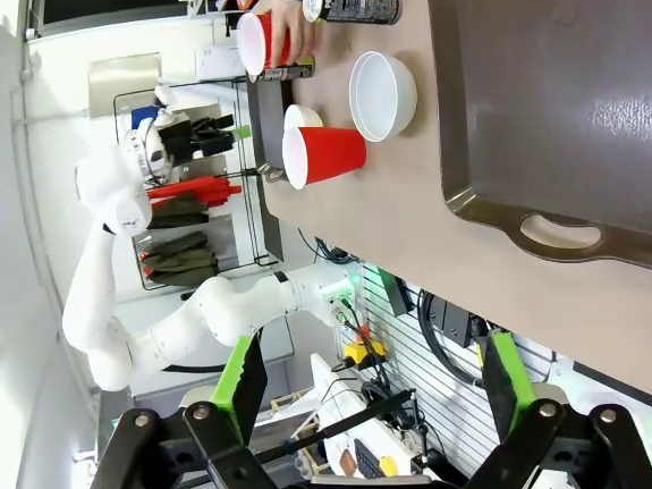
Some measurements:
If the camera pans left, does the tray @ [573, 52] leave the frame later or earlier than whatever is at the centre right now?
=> Earlier
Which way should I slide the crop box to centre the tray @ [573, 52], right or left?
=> Right
